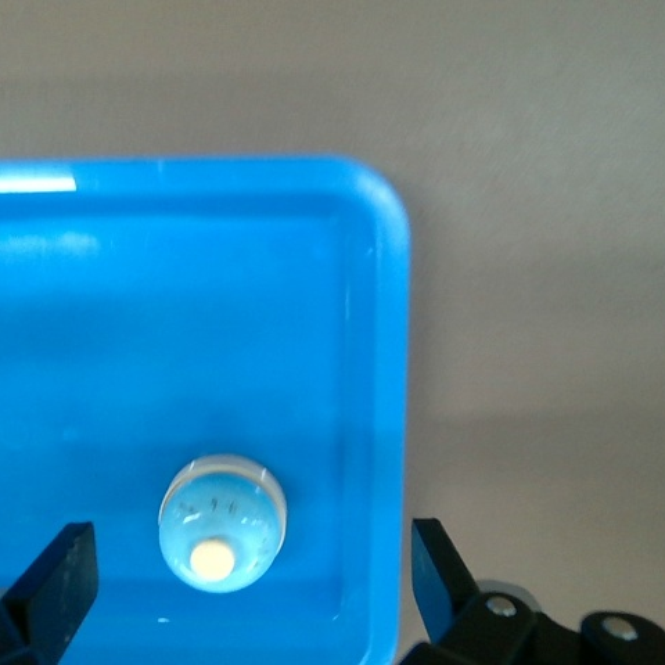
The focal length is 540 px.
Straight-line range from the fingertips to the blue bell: three inches.
